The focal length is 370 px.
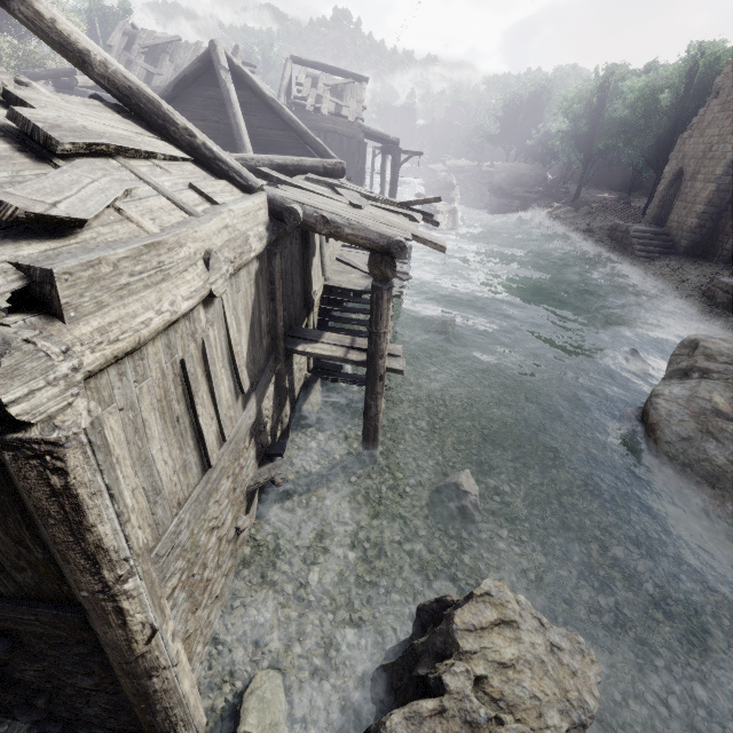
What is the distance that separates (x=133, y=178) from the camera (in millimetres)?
4098

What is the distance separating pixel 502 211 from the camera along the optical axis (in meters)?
42.3

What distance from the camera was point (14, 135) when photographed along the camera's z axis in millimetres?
3281

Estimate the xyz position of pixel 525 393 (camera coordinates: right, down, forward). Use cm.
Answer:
(531, 90, 1227)

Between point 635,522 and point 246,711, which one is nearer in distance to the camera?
point 246,711

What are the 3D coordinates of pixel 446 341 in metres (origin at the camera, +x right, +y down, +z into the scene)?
(3.24, -1.00, 14.90)

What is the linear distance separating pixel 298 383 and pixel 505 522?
234 inches

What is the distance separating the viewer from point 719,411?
8781 millimetres

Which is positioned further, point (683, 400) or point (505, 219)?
point (505, 219)

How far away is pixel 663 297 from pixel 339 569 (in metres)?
22.1

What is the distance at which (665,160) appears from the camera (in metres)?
30.1

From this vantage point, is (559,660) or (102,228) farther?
(559,660)

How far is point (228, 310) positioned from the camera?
5062 millimetres

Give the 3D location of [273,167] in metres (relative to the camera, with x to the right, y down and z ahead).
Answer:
(-2.28, -4.86, 8.97)

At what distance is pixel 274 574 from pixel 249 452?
216 cm

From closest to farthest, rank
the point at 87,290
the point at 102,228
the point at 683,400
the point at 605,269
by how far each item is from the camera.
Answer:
1. the point at 87,290
2. the point at 102,228
3. the point at 683,400
4. the point at 605,269

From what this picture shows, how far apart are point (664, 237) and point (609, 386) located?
19466 mm

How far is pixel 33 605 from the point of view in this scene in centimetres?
320

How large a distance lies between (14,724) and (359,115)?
25.7 meters

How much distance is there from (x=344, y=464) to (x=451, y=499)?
8.45 ft

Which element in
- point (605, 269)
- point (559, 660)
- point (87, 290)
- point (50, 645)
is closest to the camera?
point (87, 290)

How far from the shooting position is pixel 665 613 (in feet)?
22.0

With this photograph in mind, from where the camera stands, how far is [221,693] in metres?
5.00
